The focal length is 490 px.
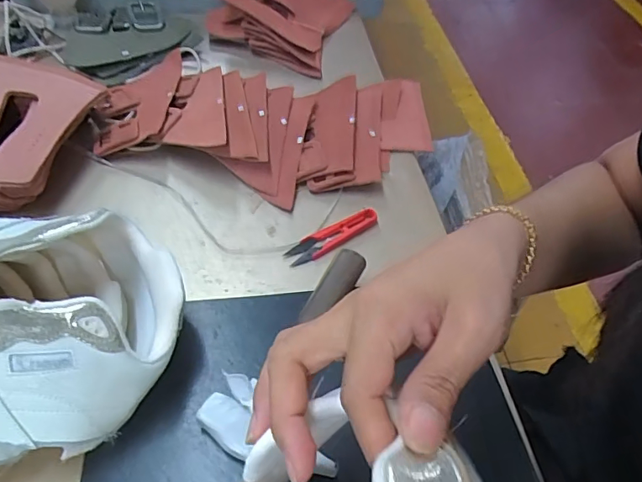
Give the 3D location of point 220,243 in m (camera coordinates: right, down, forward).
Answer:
(-0.096, 0.002, 0.467)

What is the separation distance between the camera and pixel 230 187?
1.683ft

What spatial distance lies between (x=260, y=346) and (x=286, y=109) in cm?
28.8

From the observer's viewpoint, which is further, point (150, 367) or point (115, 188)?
point (115, 188)

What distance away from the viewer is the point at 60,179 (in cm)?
49.5

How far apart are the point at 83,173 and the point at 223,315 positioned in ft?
0.783

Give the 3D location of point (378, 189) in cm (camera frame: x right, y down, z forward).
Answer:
(6.1, -5.4, 51.4)

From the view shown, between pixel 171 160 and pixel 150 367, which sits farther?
pixel 171 160

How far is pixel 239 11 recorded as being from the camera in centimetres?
64.1

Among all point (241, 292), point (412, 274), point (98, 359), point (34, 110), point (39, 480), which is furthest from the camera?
point (34, 110)

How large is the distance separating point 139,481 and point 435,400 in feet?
0.767

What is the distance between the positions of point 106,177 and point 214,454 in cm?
31.6

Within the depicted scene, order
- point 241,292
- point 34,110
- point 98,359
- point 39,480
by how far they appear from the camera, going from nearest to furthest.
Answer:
point 98,359 < point 39,480 < point 241,292 < point 34,110

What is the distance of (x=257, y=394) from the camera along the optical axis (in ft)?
0.729

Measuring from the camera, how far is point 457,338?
196mm

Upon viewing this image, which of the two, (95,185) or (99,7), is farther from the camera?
(99,7)

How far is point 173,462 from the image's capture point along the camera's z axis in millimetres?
330

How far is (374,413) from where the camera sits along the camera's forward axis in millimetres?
187

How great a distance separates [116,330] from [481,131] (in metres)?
1.689

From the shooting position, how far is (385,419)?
0.615 ft

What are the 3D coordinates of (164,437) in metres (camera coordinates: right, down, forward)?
(-0.109, 0.137, 0.338)

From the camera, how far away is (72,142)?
0.525m

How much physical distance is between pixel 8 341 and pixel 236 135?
0.973 ft
